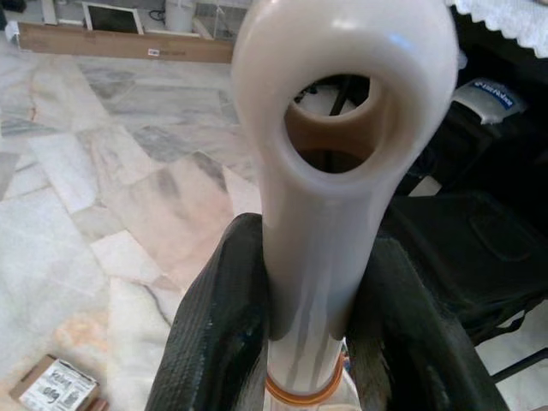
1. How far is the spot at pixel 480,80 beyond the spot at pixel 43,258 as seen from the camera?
27.9cm
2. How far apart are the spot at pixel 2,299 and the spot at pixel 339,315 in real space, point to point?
94.8cm
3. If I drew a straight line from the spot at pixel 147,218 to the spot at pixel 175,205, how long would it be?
9.5cm
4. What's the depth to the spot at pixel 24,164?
100.6cm
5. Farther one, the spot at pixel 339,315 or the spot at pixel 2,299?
the spot at pixel 2,299
